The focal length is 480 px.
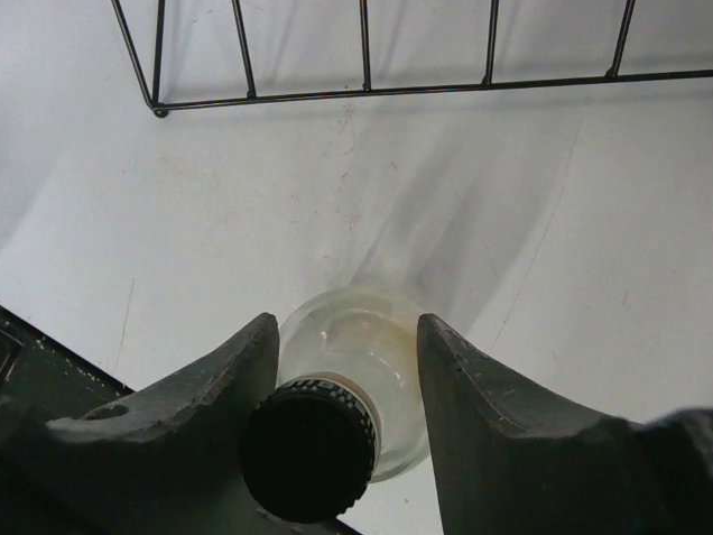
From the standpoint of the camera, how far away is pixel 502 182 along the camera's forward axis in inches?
13.89

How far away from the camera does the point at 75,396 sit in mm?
361

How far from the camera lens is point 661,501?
36 millimetres

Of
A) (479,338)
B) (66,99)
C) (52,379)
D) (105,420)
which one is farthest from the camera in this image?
(66,99)

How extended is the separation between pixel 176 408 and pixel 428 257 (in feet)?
0.939

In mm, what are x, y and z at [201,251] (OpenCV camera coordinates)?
(-119, -12, 368)

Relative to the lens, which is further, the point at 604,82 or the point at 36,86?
the point at 36,86

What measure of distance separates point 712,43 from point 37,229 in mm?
533

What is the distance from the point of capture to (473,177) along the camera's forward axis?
355 mm

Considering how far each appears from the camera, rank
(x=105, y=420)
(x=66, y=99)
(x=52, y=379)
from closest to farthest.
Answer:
(x=105, y=420) < (x=52, y=379) < (x=66, y=99)

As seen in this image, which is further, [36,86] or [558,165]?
[36,86]

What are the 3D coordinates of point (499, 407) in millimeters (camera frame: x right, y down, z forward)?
(23, 22, 77)

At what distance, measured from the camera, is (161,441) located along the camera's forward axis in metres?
0.060

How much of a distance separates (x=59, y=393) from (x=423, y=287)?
287 mm

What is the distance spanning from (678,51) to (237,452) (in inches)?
16.23

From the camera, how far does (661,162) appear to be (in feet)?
1.128

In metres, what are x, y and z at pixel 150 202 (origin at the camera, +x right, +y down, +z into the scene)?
(-0.162, -0.051, 0.376)

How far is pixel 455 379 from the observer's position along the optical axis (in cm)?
9.3

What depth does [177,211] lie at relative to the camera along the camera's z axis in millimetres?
373

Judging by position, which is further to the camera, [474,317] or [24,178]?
[24,178]

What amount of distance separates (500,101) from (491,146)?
35mm

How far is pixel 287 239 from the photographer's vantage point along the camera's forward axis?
363mm

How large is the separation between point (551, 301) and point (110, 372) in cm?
33.0
